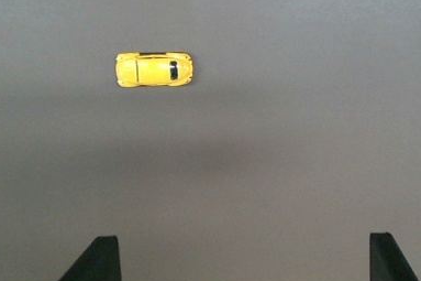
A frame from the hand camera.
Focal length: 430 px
**Question:** Should the gripper go up or down in the onboard camera view so it's aimed squarely at the car @ <155, 70>?
**Answer:** up

**Question:** In gripper-forward terms, how far away is the car @ <155, 70> from the tips, in cm? Leave out the unit.
**Answer:** 41.1

**Question:** how much to nudge the hand left or right for the car @ <155, 70>
[cm] Leave out the unit. Count right as positive.
**Answer:** -14.4

